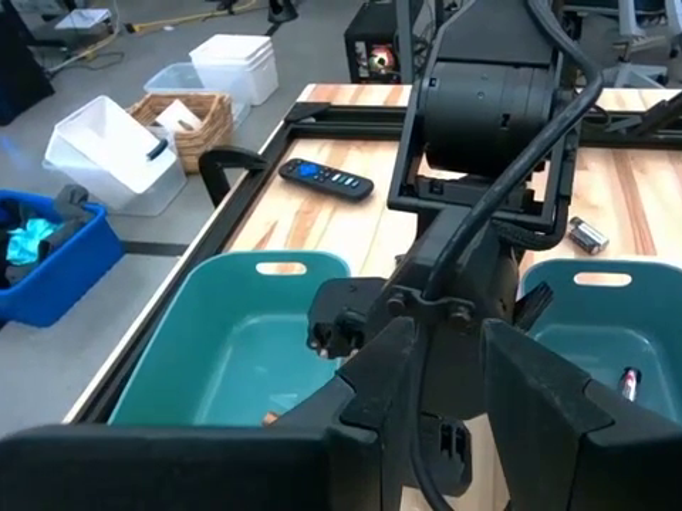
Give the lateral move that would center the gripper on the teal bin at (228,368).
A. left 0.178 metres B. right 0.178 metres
A
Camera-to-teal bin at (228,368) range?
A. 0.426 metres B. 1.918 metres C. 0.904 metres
A
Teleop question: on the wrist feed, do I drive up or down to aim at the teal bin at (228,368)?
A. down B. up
A
